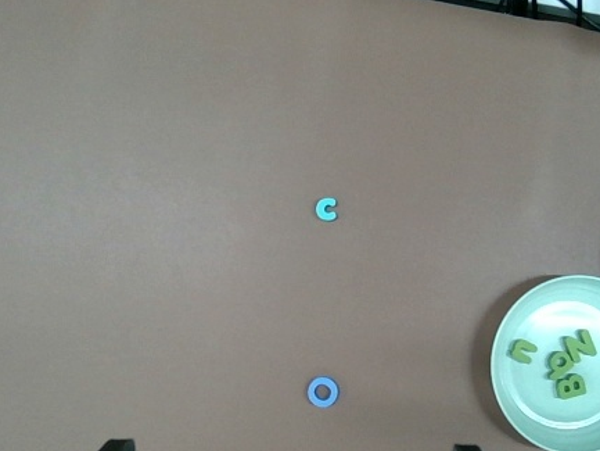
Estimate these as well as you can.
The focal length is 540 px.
<question>Is the camera more than 300 millimetres away from the spot at pixel (323, 167)? Write 1 for yes and 0 for no.</question>
<answer>1</answer>
<question>Camera-to-spot at pixel (498, 199) range? Measure in mm. No need to be exact.</question>
<answer>About 602 millimetres.</answer>
<question>What's the camera depth reading for the spot at pixel (212, 118)? Measure in mm. No need to be exact.</question>
<answer>612 millimetres, roughly.</answer>
